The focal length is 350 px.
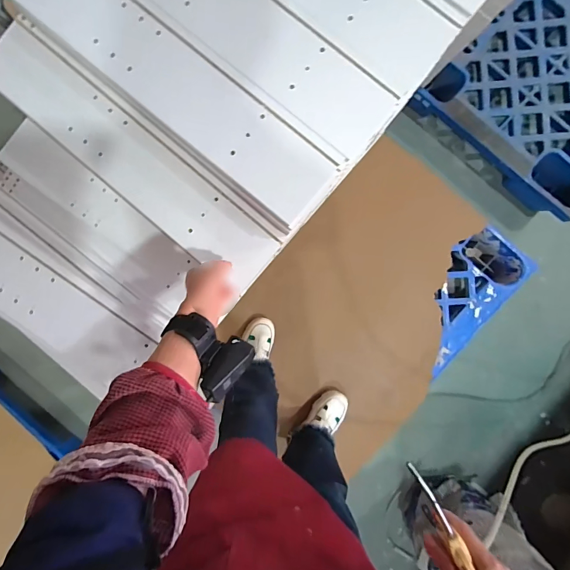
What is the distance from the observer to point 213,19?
18.09 inches

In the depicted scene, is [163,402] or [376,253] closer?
[163,402]

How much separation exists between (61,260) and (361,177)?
2.662 ft

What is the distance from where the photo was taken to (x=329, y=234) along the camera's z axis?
107.5 centimetres

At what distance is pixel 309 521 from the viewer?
47.0 cm

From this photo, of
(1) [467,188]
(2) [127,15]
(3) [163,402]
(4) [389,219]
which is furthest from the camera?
(1) [467,188]

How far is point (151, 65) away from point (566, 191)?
1229 mm

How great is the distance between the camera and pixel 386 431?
1.126m

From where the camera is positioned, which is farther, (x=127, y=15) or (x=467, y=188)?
(x=467, y=188)

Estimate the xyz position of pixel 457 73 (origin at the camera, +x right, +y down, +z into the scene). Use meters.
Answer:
(0.497, -0.620, 1.052)

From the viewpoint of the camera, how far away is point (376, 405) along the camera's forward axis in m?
1.122

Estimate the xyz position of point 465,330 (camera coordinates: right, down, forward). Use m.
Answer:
(0.534, 0.131, 1.133)

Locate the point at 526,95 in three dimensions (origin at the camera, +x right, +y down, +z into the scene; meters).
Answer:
(0.701, -0.561, 1.083)

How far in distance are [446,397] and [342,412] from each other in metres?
0.507

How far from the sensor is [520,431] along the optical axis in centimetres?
130.2

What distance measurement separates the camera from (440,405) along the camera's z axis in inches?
53.55

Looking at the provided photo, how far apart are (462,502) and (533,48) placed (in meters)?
1.344

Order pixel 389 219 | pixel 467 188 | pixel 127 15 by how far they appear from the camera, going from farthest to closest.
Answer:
pixel 467 188, pixel 389 219, pixel 127 15

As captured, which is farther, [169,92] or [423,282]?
[423,282]

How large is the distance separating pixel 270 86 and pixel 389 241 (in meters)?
0.718

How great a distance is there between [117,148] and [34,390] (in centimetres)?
103.6

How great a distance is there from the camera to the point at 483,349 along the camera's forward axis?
135.5 cm

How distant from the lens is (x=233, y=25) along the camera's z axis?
1.515 ft
